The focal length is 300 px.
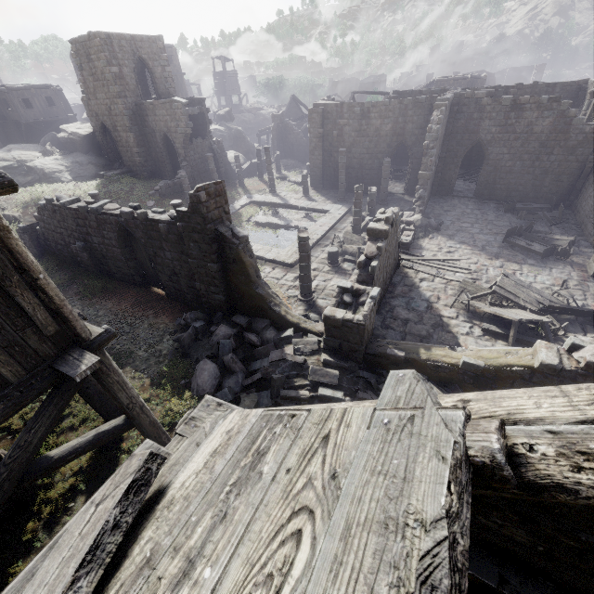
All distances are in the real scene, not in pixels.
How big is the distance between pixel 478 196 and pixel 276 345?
2150cm

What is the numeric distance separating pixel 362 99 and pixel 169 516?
8130 centimetres

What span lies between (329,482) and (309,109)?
2858 centimetres

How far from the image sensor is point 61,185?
25078mm

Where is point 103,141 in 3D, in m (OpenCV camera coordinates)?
(-18.68, -15.01, 28.67)

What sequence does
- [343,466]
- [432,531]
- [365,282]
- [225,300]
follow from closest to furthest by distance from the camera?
[432,531] < [343,466] < [365,282] < [225,300]

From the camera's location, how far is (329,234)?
19688 millimetres

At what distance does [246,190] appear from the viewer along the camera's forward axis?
92.0 ft

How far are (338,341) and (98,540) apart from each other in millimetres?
8468

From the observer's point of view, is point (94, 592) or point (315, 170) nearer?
point (94, 592)

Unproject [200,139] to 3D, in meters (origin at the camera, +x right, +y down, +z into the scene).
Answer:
(-8.68, -14.09, 26.59)

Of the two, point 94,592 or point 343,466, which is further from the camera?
point 94,592

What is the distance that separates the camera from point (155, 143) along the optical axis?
88.2 feet

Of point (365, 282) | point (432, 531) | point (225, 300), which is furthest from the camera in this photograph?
point (225, 300)

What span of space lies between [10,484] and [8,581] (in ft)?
9.63

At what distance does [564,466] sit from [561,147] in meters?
26.4

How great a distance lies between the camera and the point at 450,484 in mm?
1001

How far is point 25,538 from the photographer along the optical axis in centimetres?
620

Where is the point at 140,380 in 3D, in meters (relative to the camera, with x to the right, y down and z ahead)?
(-5.30, 2.82, 10.07)

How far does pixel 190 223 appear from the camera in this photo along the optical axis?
10086mm

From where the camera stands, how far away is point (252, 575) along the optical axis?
1.15 meters

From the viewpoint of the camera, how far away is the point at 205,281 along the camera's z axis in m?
11.5
